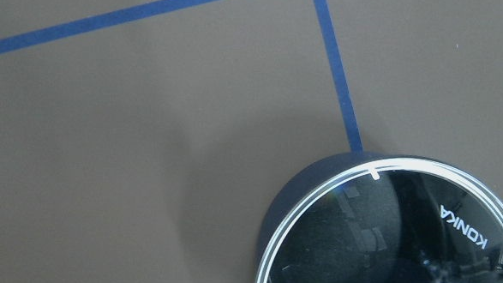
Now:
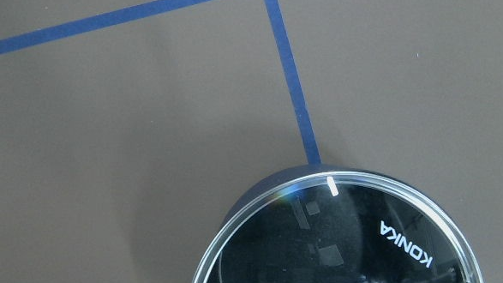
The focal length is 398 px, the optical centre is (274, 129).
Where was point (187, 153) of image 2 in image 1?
[234, 140]
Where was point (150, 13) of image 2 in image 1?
[199, 1]
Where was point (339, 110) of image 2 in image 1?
[381, 99]
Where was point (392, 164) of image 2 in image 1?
[430, 151]
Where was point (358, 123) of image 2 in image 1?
[399, 112]
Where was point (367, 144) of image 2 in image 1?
[407, 132]
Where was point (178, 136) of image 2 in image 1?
[226, 124]
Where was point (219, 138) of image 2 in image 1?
[266, 126]
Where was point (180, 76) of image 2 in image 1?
[228, 65]
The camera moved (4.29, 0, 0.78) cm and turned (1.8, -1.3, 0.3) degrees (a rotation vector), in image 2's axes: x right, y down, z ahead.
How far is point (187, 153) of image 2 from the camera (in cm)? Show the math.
In image 1: (234, 140)
Lens distortion: small
Without the rotation = (234, 140) rotated by (-1.8, 1.3, -0.3) degrees = (243, 153)
Parallax in x = 243 − 187 = 56 px
Pixels from centre = 243 − 274 = -31 px
Depth = (focal length × move right − pixels from centre × move ahead) ÷ parallax = (398 × 4.29 − (-31) × 0.78) ÷ 56 = (1707.42 − (-24.18)) ÷ 56 = 1731.6 ÷ 56 = 30.9 cm
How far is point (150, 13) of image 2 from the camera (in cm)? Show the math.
In image 1: (199, 1)
Lens distortion: small
Without the rotation = (199, 1) rotated by (-1.8, 1.3, -0.3) degrees = (208, 16)
Parallax in x = 208 − 150 = 58 px
Pixels from centre = 208 − 274 = -66 px
Depth = (focal length × move right − pixels from centre × move ahead) ÷ parallax = (398 × 4.29 − (-66) × 0.78) ÷ 58 = (1707.42 − (-51.48)) ÷ 58 = 1758.9 ÷ 58 = 30.3 cm
